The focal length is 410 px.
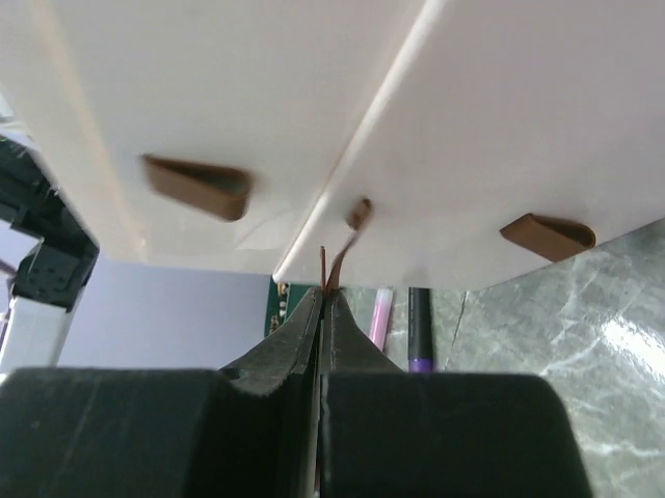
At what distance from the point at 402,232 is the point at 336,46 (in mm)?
111

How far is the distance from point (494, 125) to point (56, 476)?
0.123 m

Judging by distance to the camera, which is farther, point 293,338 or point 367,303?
point 367,303

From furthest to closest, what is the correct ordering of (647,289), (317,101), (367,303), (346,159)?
(367,303), (647,289), (346,159), (317,101)

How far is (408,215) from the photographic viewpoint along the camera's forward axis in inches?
6.87

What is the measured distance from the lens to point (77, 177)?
0.145 m

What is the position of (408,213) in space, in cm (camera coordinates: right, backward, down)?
(2.9, -17.2, -1.4)

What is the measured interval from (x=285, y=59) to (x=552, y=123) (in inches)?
3.13

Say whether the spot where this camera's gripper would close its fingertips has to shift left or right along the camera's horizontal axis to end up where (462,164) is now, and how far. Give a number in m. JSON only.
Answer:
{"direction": "right", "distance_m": 0.047}

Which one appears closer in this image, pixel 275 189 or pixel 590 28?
pixel 590 28

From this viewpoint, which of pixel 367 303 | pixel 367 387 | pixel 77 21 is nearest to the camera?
pixel 367 387

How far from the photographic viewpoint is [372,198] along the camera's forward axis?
159 mm

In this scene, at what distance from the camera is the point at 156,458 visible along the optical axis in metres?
0.029

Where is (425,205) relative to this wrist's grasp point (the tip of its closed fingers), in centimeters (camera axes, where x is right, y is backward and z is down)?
(4.0, -1.7, -3.5)

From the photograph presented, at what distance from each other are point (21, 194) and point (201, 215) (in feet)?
1.017

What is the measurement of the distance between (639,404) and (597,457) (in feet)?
0.124

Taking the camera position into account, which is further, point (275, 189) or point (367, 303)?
point (367, 303)

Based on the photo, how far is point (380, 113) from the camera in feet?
0.374

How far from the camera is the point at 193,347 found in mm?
881

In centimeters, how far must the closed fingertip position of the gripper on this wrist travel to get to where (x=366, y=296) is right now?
39.1

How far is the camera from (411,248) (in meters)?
0.212

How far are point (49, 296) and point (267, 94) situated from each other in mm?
433

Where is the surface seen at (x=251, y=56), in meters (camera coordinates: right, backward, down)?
(-0.020, -0.093, -0.044)

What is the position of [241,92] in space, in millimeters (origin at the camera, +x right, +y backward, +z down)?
(-25, -104, -39)

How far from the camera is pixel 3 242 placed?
719 millimetres

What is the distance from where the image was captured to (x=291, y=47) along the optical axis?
0.298ft

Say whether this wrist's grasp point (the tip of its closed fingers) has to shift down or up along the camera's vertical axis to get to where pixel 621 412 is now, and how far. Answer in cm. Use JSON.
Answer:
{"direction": "down", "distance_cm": 6.0}
